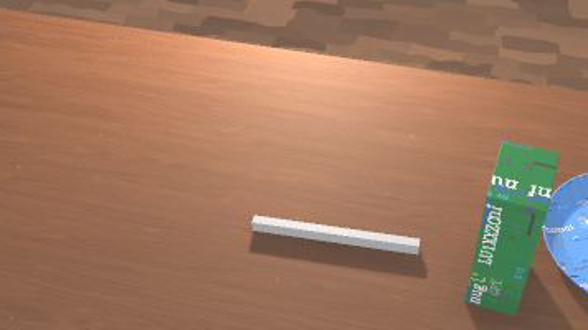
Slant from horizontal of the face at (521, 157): 0 degrees
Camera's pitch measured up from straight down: 43 degrees
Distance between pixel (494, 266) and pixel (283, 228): 9.5 inches
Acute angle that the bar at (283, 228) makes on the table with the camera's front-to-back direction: 73 degrees
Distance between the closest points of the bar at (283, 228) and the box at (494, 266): 2.4 inches
